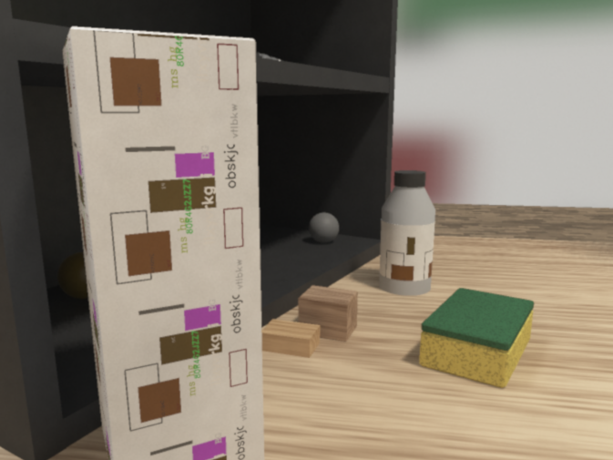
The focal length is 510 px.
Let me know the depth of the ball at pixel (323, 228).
0.605 m
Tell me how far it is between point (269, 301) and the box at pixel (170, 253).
0.227 m
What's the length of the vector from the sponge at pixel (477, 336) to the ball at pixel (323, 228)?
0.300 m
